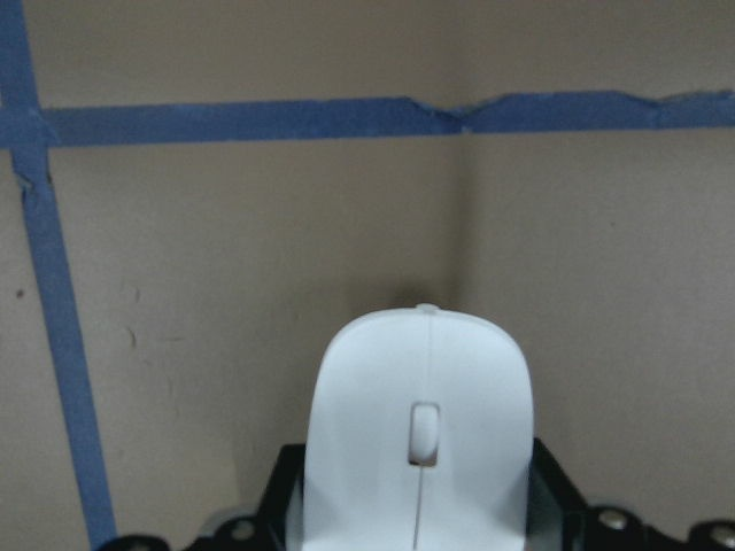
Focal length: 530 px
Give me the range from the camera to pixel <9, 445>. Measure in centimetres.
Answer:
Pixel <9, 445> sits about 17.0 centimetres away.
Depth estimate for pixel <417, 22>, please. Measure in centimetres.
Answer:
Close to 13.5 centimetres.
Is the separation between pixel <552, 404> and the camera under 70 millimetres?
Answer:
no
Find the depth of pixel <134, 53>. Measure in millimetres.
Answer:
Looks like 137 millimetres.
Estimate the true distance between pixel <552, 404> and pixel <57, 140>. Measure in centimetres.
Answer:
Roughly 16.1 centimetres in a straight line.
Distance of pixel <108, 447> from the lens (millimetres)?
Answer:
169 millimetres.
